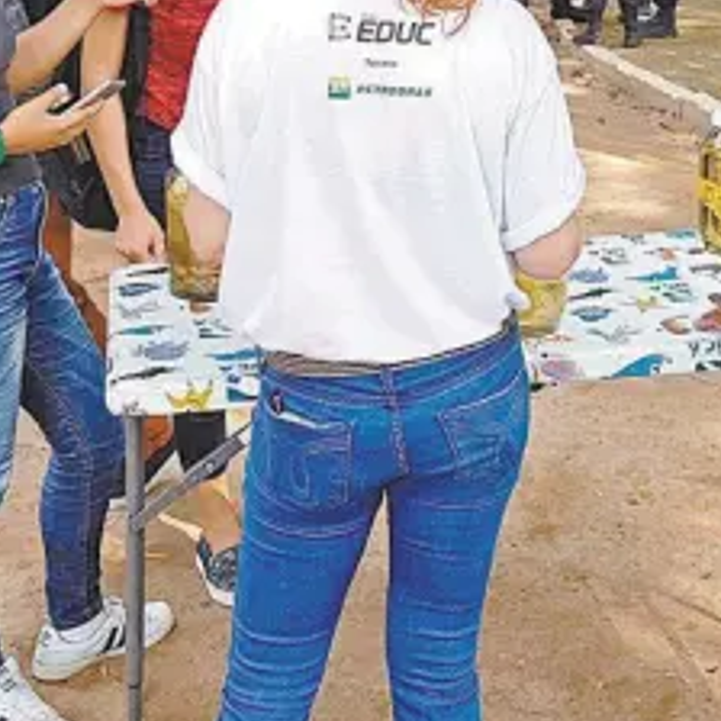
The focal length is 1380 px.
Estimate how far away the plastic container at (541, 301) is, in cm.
223.0
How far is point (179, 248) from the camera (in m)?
2.392
